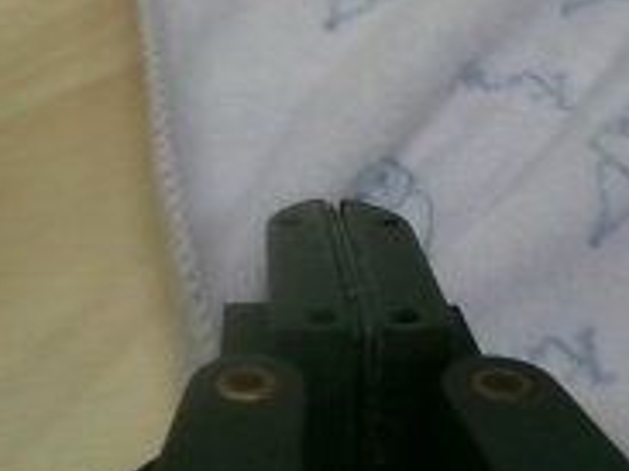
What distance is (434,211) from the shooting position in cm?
10.8

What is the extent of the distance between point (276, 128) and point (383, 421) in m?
0.052

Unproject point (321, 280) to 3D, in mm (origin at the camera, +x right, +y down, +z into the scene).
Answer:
(1, 5, 86)

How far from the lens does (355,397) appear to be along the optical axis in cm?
8.1

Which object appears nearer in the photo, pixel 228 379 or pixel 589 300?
pixel 228 379

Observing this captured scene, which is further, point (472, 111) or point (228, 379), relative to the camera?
point (472, 111)

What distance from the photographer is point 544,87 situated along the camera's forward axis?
130 millimetres

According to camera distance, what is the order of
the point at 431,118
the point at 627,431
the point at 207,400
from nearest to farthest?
1. the point at 207,400
2. the point at 627,431
3. the point at 431,118

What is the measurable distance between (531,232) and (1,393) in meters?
0.078

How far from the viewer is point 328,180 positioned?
0.109 metres

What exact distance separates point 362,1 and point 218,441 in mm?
95

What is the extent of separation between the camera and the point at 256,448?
0.064m

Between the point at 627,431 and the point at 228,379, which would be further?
the point at 627,431

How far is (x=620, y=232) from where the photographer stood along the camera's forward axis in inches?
4.49

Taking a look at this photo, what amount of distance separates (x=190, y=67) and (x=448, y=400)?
2.83 inches

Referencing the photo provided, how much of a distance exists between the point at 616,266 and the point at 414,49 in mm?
46

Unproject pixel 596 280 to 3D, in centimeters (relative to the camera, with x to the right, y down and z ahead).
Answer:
(3.9, 0.6, 10.8)

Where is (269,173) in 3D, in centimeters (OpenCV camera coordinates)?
(-0.7, -0.9, 10.9)

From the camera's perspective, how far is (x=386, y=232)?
9.5 cm

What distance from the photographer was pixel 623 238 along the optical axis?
11.4 cm

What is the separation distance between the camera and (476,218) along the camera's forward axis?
0.109 m

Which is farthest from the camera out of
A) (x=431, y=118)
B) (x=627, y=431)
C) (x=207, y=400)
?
(x=431, y=118)

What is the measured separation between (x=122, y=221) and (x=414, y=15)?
6.2 cm
